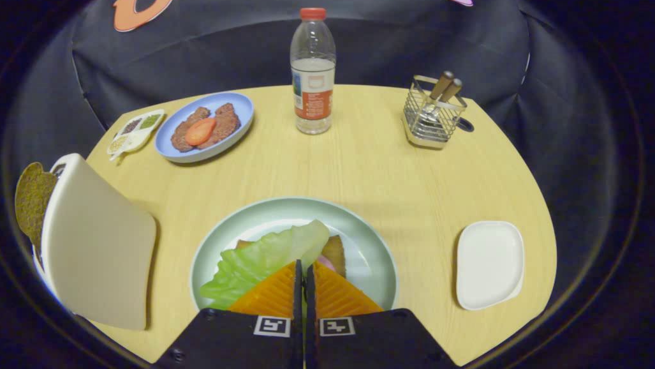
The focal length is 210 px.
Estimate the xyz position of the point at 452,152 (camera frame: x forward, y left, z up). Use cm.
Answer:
(32.2, -23.2, 6.2)

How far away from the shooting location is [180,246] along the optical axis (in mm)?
197

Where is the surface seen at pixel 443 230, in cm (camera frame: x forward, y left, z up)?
(22.5, -14.8, -6.9)

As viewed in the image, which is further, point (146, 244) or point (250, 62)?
point (250, 62)

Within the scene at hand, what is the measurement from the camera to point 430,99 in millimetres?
242

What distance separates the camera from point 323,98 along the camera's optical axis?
278 millimetres

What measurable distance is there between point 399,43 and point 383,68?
0.386 feet

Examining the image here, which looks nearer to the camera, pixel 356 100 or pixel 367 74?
pixel 356 100

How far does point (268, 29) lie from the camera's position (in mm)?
378

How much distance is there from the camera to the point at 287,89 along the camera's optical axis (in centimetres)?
43.8

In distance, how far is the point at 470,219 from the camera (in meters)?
0.234

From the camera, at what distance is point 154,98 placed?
45.8cm

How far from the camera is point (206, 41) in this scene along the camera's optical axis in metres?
0.365

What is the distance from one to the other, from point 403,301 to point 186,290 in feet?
0.777

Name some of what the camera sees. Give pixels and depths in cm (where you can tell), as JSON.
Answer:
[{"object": "lettuce leaf", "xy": [264, 259]}, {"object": "brown bread slice", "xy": [31, 198]}, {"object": "toaster", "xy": [98, 246]}, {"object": "small white tray", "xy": [490, 265]}, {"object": "round plate", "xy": [375, 259], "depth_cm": 18.8}]

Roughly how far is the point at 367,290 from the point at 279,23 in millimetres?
661

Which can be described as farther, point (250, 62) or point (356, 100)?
point (250, 62)

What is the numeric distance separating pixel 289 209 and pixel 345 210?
0.063 metres
